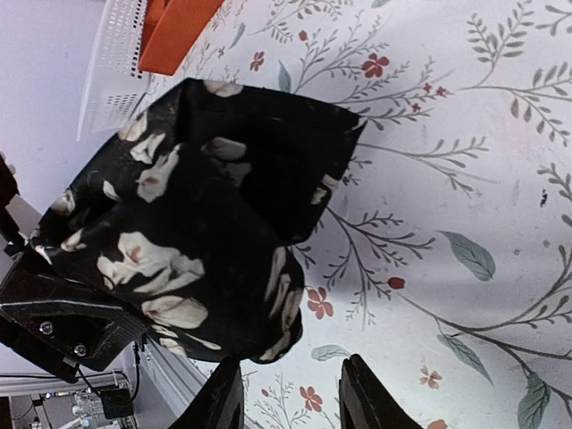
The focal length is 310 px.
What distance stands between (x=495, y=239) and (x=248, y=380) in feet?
0.642

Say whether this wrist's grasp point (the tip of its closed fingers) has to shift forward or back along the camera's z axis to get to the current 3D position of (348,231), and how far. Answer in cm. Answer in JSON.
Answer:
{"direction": "forward", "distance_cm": 4.9}

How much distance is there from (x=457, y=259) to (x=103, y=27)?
52.2 cm

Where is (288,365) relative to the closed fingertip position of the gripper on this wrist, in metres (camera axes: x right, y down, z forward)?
(-0.001, 0.042, 0.080)

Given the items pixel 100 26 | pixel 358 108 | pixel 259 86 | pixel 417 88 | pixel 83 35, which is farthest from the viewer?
pixel 83 35

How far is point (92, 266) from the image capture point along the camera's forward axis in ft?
0.239

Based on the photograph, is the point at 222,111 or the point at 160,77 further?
the point at 160,77

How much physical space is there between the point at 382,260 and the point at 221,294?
0.077 meters

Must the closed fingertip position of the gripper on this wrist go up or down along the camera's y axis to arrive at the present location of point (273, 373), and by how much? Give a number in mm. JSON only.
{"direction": "down", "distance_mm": 55}

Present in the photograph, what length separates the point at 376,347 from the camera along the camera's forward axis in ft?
0.419

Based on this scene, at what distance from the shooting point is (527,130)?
0.080m

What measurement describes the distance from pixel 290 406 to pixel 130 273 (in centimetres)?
15.6

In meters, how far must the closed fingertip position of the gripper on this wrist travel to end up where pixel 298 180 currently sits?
0.063

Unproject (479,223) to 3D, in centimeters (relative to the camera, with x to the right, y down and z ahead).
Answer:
(7.0, 0.4, 9.6)

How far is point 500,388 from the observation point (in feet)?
0.271

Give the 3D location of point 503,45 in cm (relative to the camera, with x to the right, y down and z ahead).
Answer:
(8.1, -6.3, 8.3)

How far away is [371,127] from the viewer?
13.3cm

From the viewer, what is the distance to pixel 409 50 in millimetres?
115

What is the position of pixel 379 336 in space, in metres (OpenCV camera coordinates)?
(0.042, 0.056, 0.127)

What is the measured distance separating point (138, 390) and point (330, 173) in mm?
682

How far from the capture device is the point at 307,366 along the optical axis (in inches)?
6.32

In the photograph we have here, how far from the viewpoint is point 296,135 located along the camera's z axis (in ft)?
0.287

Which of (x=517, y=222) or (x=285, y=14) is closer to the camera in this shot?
(x=517, y=222)

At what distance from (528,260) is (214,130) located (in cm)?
11.1

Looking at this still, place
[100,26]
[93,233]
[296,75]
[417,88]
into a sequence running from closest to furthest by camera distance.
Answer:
[93,233], [417,88], [296,75], [100,26]

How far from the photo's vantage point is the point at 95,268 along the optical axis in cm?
7.3

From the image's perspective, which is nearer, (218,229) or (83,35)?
(218,229)
